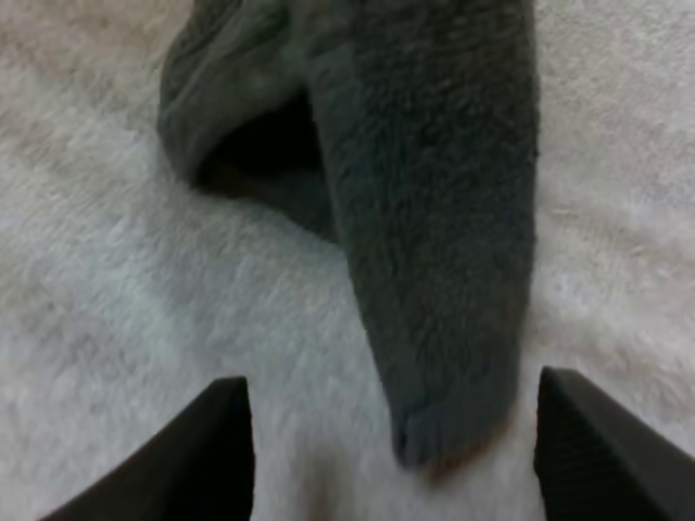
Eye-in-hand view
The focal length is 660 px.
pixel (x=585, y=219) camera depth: 20.2 centimetres.
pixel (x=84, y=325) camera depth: 18.9 centimetres.
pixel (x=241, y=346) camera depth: 18.2 centimetres.
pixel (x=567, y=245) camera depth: 19.9 centimetres.
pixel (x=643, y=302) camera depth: 18.8 centimetres.
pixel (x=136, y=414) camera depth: 17.5 centimetres.
